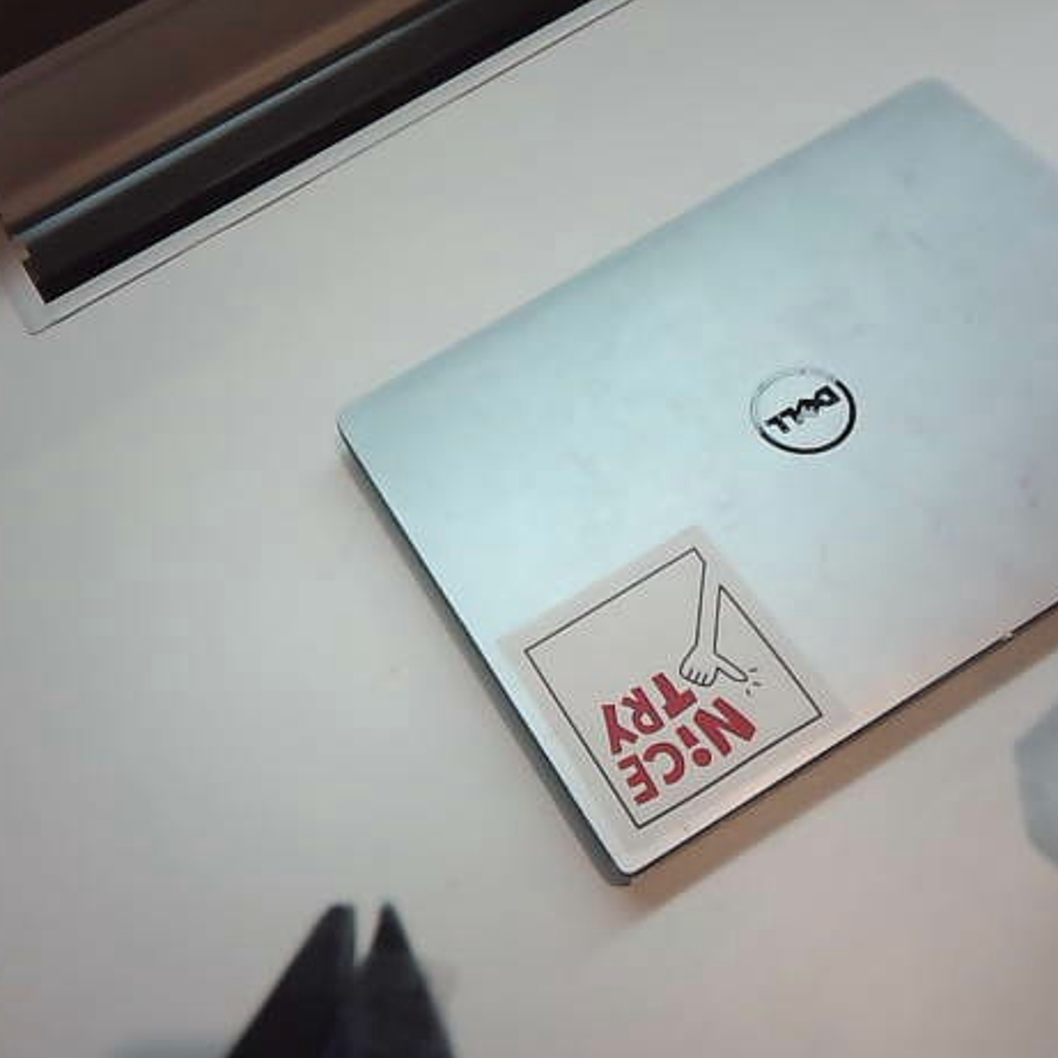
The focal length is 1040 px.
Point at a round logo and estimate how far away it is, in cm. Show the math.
Pixel: (797, 409)
Opposite edges: (751, 410), (854, 410)
Apparent span = 854 − 751 = 103 px
Physical span ≈ 4.0 cm
Distance = focal length × physical span ÷ apparent span = 1040 × 4.0 ÷ 103 = 40.4 cm
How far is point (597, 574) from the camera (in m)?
0.401
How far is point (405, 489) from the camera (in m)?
0.430
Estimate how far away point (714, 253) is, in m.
0.462
